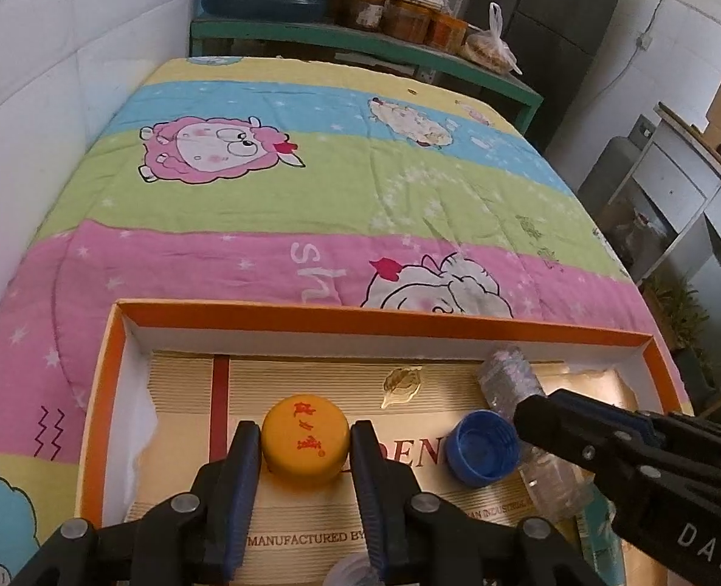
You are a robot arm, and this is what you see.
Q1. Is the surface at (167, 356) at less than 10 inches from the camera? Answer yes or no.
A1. yes

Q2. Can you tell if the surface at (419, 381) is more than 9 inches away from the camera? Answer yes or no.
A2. no

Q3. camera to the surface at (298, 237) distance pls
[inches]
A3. About 7.8 inches from the camera.

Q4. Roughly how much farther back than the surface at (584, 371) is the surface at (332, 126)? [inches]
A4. Something like 4.3 inches.

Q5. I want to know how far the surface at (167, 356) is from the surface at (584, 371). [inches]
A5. They're about 8.8 inches apart.

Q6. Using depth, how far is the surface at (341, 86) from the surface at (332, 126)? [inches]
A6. Close to 5.0 inches.

